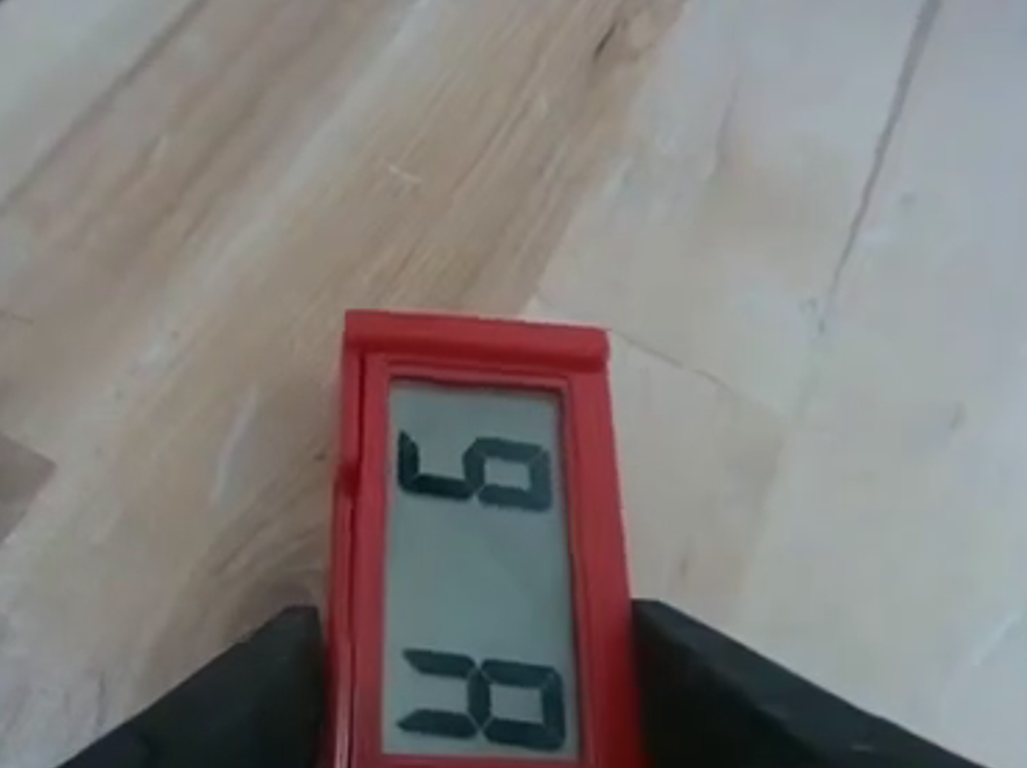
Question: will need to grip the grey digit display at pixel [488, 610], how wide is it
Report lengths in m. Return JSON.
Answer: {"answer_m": 0.021}

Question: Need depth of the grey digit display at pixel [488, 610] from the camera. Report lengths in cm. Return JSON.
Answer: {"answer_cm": 9.8}

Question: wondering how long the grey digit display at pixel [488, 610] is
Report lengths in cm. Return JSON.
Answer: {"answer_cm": 4.2}

